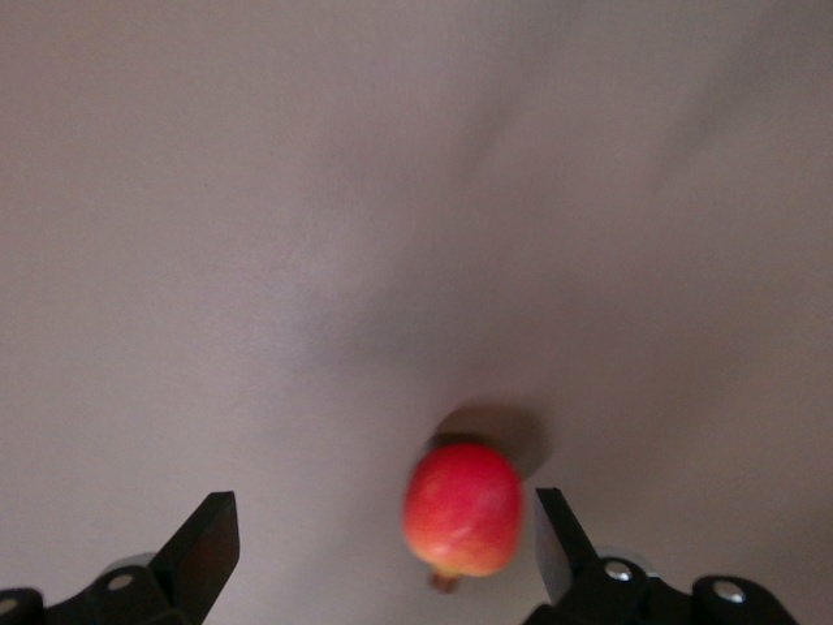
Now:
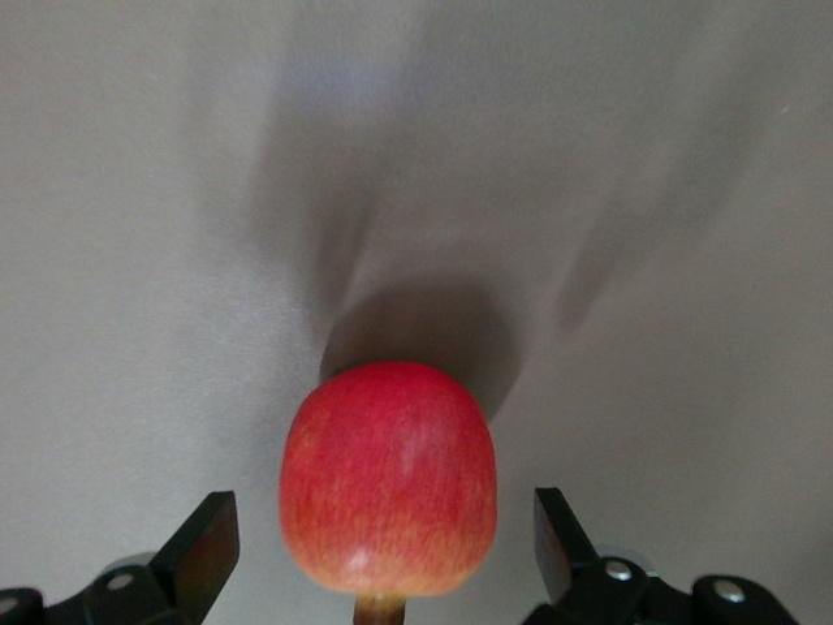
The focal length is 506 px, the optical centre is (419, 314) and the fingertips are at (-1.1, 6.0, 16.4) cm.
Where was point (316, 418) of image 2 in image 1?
[438, 474]
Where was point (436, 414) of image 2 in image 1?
[497, 487]
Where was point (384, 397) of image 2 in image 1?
[474, 473]
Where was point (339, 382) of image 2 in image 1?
[450, 456]
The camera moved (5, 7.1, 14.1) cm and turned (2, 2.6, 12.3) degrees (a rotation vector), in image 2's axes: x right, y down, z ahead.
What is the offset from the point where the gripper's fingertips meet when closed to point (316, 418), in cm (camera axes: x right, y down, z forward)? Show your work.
In image 1: (438, 474)
Lens distortion: small
Corrected for the turn = (438, 474) rotated by (-2, -2.6, -12.3) degrees = (451, 488)
Parallax in x = 451 - 316 = 135 px
Pixels from centre = 451 - 419 = 32 px
Depth = (focal length × move right - pixels from centre × move ahead) / parallax = (506 × 5 - 32 × 14.1) / 135 = (2530 - 451.2) / 135 = 2078.8 / 135 = 15.4 cm
Right of the camera = (x - centre x) × depth / focal length = (316 - 419) × 15.4 / 506 = -3.1 cm
Down from the camera = (y - centre y) × depth / focal length = (418 - 314) × 15.4 / 506 = 3.2 cm
Offset = (right, down, depth) - fingertips = (-3.1, 3.2, 15.4) - (-1.1, 6.0, 16.4) = (-2.0, -2.8, -1.0) cm
Between the fingers? no
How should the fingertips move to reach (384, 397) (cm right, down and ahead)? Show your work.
In image 1: (474, 473)
Lens distortion: small
Corrected for the turn = (474, 473) rotated by (-2, -2.6, -12.3) degrees = (486, 478)
Parallax in x = 486 - 384 = 102 px
Pixels from centre = 486 - 419 = 67 px
Depth = (focal length × move right - pixels from centre × move ahead) / parallax = (506 × 5 - 67 × 14.1) / 102 = (2530 - 944.7) / 102 = 1585.3 / 102 = 15.5 cm
Right of the camera = (x - centre x) × depth / focal length = (384 - 419) × 15.5 / 506 = -1.1 cm
Down from the camera = (y - centre y) × depth / focal length = (397 - 314) × 15.5 / 506 = 2.5 cm
Offset = (right, down, depth) - fingertips = (-1.1, 2.5, 15.5) - (-1.1, 6.0, 16.4) = (0.0, -3.5, -0.9) cm
Between the fingers? no
